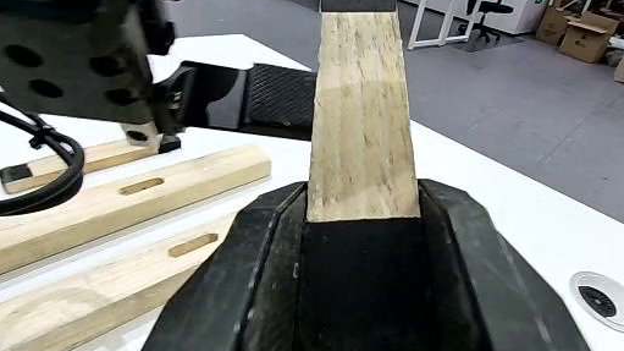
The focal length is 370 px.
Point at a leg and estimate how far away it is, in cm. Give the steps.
Pixel: (362, 96)
Endpoints: (313, 116), (410, 115)
Size in the image = √((410 - 313)² + (116 - 115)²) = 97 px
Actual size ≈ 2.8 cm
Depth = focal length × actual size / size in the image = 370 × 2.8 / 97 = 10.7 cm
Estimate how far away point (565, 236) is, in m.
0.36
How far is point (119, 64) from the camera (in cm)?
9.6
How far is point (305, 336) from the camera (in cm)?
7.3
